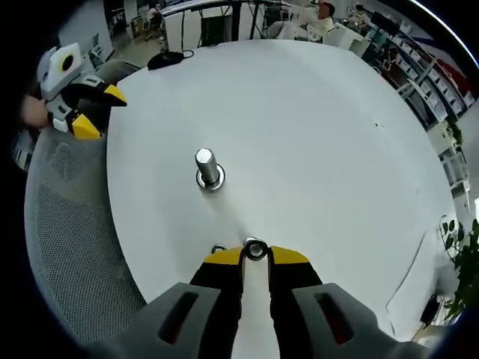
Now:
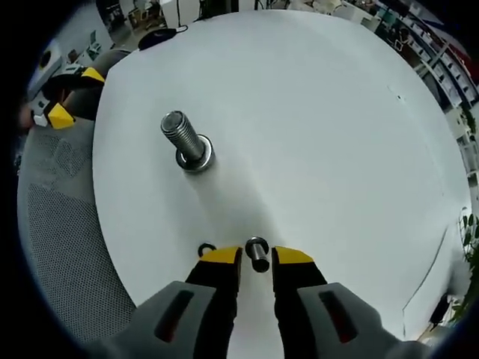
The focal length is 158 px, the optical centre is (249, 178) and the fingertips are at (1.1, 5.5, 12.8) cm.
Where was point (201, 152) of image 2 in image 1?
[216, 178]
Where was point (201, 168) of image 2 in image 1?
[215, 189]
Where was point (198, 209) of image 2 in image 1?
[212, 219]
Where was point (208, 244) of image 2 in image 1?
[219, 246]
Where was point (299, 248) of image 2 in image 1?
[296, 249]
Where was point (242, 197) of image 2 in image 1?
[247, 210]
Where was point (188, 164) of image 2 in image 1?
[206, 185]
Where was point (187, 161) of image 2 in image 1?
[205, 182]
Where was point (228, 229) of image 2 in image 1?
[236, 234]
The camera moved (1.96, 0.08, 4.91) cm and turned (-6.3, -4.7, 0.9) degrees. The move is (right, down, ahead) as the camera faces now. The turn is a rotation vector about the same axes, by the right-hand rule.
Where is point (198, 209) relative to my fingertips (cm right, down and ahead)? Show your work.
Match in image 1: (212, 219)
Lens distortion: small
With the camera's turn undone = (212, 219) rotated by (6.3, 4.7, -0.9) degrees = (227, 201)
Shift in x = 227 − 198 = 29 px
Pixels from centre = 227 − 249 = -22 px
Depth = (focal length × move right − pixels from centre × move ahead) / shift = (158 × 1.96 − (-22) × 4.91) / 29 = (309.68 − (-108.02)) / 29 = 417.7 / 29 = 14.4 cm
Right of the camera ≈ -4.8 cm
Down from the camera ≈ 2.9 cm
From the fingertips = (right, down, depth) − fingertips = (-4.8, 2.9, 14.4) − (1.1, 5.5, 12.8) = (-5.9, -2.6, 1.6) cm
Between the fingers? no
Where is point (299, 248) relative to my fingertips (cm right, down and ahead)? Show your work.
Match in image 1: (296, 249)
Lens distortion: large, but it mostly cancels out here
With the camera's turn undone = (296, 249) rotated by (6.3, 4.7, -0.9) degrees = (309, 230)
Shift in y = 230 − 248 = -18 px
Pixels from centre = 230 − 178 = 52 px
Depth = (focal length × move down − pixels from centre × move ahead) / shift = (158 × 0.08 − 52 × 4.91) / (-18) = (12.64 − 255.32) / (-18) = -242.68 / (-18) = 13.5 cm
Right of the camera ≈ 4.8 cm
Down from the camera ≈ 6.8 cm
From the fingertips = (right, down, depth) − fingertips = (4.8, 6.8, 13.5) − (1.1, 5.5, 12.8) = (3.7, 1.3, 0.7) cm
Between the fingers? maybe
